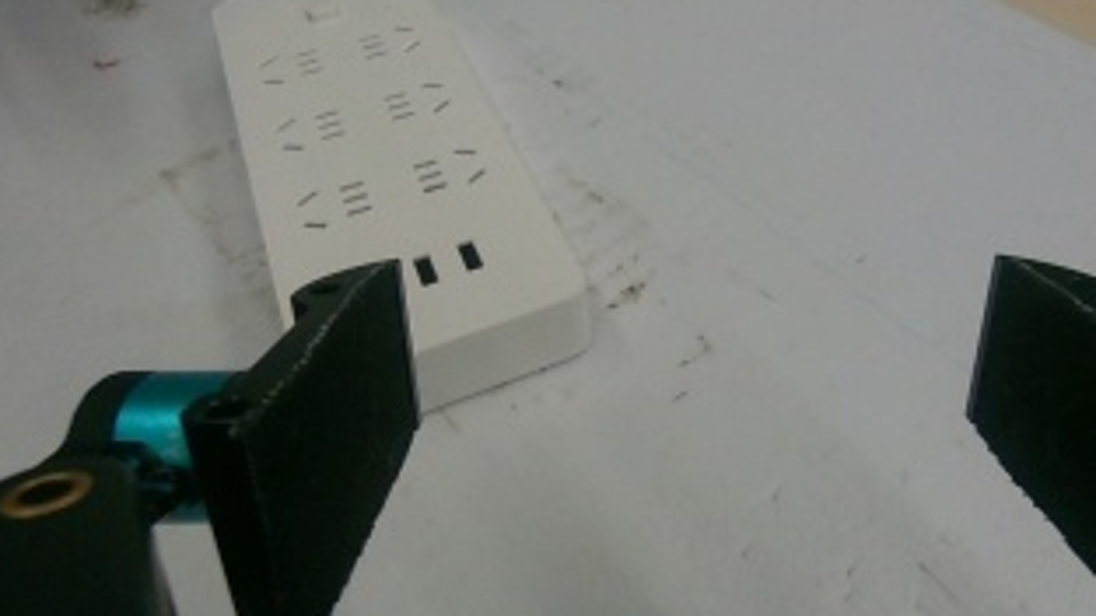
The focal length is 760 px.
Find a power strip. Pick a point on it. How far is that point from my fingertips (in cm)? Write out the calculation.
Where the fingertips would meet: pixel (692, 390), depth ≈ 11.2 cm
Power strip: pixel (390, 173), depth ≈ 25.5 cm
Forward = object depth - fingertip depth = 25.5 - 11.2 = 14.3 cm
Right of the fingertips ≈ -9.0 cm
Down from the fingertips ≈ -6.4 cm
Straight-line distance = √(forward² + right² + down²) = √(14.3² + (-9.0)² + (-6.4)²) = 18.1 cm
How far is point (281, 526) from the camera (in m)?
0.076
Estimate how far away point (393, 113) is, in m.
0.275
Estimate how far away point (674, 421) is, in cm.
23.2
